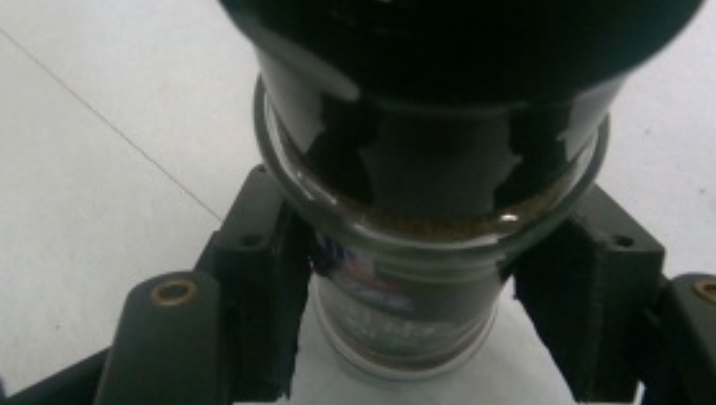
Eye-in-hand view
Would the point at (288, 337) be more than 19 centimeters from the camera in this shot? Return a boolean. False
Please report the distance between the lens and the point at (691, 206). About 14.4 centimeters.
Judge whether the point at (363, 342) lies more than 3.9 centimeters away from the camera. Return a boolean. True
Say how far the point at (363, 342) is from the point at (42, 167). About 11.4 centimeters.
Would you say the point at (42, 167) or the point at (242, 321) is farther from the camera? The point at (42, 167).
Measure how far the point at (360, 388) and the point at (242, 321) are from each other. About 6.1 centimeters.
